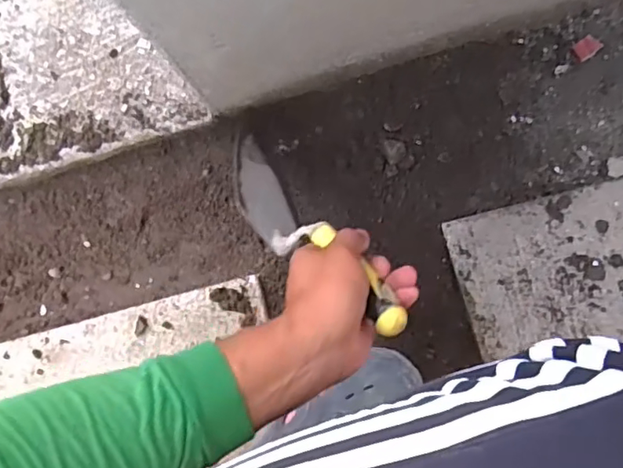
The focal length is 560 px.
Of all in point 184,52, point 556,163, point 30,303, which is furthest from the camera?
point 30,303

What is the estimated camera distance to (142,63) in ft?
2.15

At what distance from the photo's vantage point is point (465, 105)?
2.066 feet

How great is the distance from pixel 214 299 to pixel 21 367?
0.24 metres

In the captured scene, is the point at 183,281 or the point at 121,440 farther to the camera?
the point at 183,281

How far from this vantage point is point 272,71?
1.903 ft

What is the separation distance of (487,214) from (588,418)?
438mm

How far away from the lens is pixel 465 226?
61.2 centimetres

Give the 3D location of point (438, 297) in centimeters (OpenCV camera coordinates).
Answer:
(14.1, 7.1, 62.0)

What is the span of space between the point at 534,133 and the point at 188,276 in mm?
432

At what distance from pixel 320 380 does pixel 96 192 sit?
0.43 m

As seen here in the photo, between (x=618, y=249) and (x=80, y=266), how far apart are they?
616mm

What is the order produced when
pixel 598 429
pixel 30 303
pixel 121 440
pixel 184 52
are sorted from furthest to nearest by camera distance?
pixel 30 303
pixel 184 52
pixel 121 440
pixel 598 429

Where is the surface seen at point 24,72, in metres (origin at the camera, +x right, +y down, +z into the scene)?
(-0.345, -0.194, 0.668)

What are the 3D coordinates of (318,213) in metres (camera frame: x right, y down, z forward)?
(0.009, -0.024, 0.657)

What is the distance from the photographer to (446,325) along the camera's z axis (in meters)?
0.61

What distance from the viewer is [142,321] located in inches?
25.00

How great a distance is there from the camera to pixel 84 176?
687 millimetres

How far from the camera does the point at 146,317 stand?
63.5 centimetres

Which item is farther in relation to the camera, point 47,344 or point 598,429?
point 47,344

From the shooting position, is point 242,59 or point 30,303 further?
point 30,303

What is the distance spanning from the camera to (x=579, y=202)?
1.966 ft

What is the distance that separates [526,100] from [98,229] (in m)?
0.53
